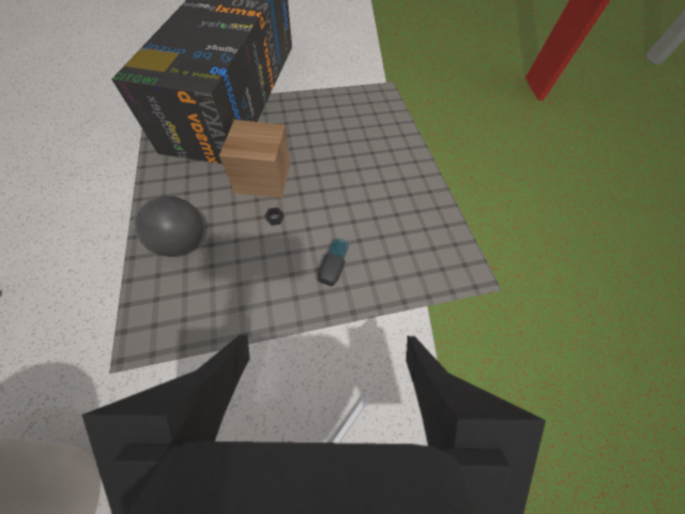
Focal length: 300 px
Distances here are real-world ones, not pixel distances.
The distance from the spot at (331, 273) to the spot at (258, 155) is 103 mm.
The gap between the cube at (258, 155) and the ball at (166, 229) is 37 mm.
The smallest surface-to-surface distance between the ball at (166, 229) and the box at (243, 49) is 63 mm.
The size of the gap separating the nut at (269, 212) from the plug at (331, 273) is 47 mm.
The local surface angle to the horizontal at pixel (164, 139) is 90°.
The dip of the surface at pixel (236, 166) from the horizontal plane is 90°.
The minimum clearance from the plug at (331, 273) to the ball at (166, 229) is 87 mm.
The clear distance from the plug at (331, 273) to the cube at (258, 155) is 64 mm.
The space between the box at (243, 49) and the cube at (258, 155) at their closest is 5 mm.
